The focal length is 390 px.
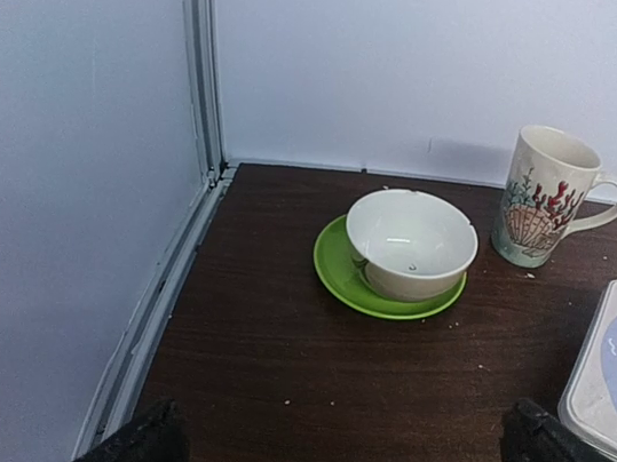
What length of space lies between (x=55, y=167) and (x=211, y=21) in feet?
0.98

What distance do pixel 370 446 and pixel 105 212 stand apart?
0.951 feet

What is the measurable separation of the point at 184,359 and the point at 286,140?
0.34 meters

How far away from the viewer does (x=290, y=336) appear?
1.047ft

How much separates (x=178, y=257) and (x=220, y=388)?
0.17m

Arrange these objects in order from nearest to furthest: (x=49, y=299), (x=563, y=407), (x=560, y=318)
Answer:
(x=563, y=407), (x=49, y=299), (x=560, y=318)

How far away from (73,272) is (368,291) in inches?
9.94

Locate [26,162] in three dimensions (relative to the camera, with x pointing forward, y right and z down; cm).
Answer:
(20.9, -18.9, -4.4)

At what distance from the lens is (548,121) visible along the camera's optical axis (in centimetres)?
45.7

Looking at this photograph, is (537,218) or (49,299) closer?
(49,299)

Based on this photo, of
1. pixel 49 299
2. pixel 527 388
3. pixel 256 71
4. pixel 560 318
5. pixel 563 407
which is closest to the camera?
pixel 563 407

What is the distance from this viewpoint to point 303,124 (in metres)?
0.52

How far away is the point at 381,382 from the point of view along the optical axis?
11.24 inches

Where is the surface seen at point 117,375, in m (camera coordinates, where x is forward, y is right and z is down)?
(0.311, -0.178, 0.132)

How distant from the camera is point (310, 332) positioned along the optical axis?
324mm

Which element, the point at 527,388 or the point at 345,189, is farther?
the point at 345,189

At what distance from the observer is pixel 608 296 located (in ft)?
0.89

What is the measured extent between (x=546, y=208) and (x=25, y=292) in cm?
44.2

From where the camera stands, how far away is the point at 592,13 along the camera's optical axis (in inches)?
13.81

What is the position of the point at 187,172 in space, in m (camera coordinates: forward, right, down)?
(0.494, -0.162, -0.078)

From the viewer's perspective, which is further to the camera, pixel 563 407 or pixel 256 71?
pixel 256 71

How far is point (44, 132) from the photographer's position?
222mm

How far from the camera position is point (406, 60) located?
44.4 centimetres
